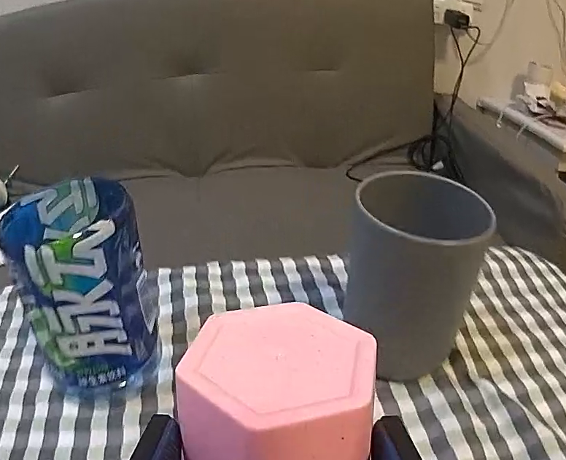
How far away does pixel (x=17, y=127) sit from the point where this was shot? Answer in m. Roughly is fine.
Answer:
0.90 m, roughly.
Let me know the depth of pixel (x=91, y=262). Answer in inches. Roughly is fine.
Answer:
7 in.
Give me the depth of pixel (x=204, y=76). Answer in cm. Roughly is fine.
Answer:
Maybe 95 cm.
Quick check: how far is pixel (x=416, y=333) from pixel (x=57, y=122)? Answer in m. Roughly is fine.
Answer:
Roughly 0.96 m in a straight line.
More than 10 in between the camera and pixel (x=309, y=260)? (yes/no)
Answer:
Yes.
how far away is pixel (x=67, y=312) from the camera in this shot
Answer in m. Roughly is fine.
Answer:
0.18 m from the camera.
